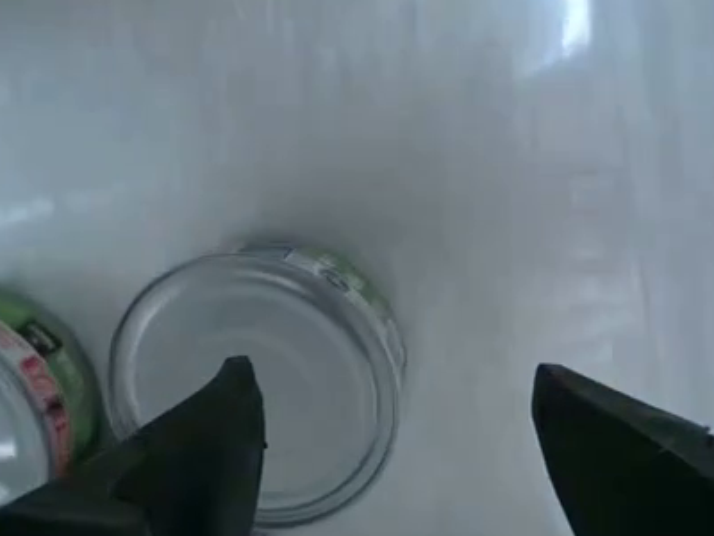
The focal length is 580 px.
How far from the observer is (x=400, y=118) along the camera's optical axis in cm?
17.1

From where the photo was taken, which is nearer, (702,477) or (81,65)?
(702,477)

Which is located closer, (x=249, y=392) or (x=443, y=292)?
(x=249, y=392)

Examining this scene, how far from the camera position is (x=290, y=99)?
0.175m

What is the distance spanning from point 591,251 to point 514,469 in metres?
0.077

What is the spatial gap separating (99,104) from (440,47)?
0.109 meters

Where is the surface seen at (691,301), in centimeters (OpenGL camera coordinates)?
(9.9, -1.0, -16.9)

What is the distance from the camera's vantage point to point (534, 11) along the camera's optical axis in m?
0.158

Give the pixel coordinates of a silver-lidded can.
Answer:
[256, 383]

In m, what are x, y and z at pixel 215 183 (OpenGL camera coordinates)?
(-0.046, 0.027, -0.185)

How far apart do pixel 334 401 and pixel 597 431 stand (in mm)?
98

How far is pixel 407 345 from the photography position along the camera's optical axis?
187 millimetres

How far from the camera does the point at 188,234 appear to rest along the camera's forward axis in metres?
0.191

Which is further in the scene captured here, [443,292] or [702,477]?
[443,292]

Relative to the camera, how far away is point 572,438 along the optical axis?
90mm

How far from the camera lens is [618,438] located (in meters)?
0.077

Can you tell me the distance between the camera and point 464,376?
7.35 inches

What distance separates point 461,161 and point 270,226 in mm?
63
